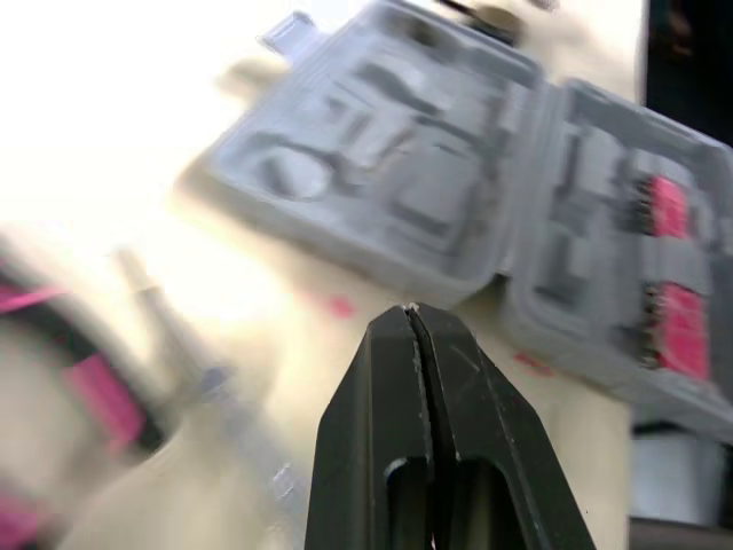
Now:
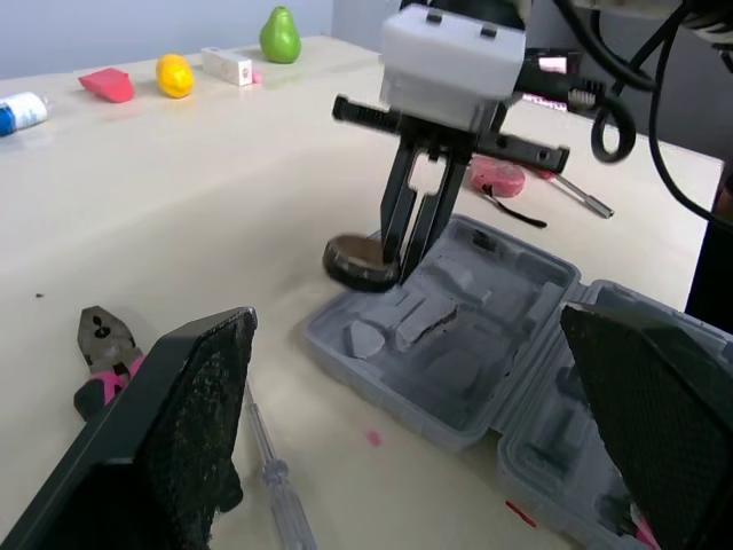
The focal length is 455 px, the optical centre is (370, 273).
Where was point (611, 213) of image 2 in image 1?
[550, 3]
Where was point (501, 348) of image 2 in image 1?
[475, 169]
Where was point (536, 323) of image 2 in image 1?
[512, 134]
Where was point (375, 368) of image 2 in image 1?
[326, 210]
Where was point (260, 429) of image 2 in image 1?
[173, 326]
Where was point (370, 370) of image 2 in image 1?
[320, 214]
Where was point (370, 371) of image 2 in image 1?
[321, 215]
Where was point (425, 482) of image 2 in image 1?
hidden
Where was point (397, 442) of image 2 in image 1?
[375, 307]
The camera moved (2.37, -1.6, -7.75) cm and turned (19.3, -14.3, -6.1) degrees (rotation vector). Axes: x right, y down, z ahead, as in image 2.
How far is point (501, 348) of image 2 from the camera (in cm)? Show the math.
Same point in image 1: (475, 169)
Lens distortion: small
Without the rotation = (475, 169) rotated by (-19.3, 14.3, 6.1) degrees = (606, 341)
Shift in x = 606 - 501 = 105 px
Pixels from centre = 606 - 370 = 236 px
Depth = (focal length · move right - pixels from centre · move ahead) / shift = (455 · 2.37 - 236 · (-7.75)) / 105 = (1078.35 - (-1829)) / 105 = 2907.35 / 105 = 27.7 cm
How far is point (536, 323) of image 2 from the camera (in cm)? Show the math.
Same point in image 1: (512, 134)
Lens distortion: small
Without the rotation = (512, 134) rotated by (-19.3, 14.3, 6.1) degrees = (649, 308)
Shift in x = 649 - 536 = 113 px
Pixels from centre = 649 - 370 = 279 px
Depth = (focal length · move right - pixels from centre · move ahead) / shift = (455 · 2.37 - 279 · (-7.75)) / 113 = (1078.35 - (-2162.25)) / 113 = 3240.6 / 113 = 28.7 cm
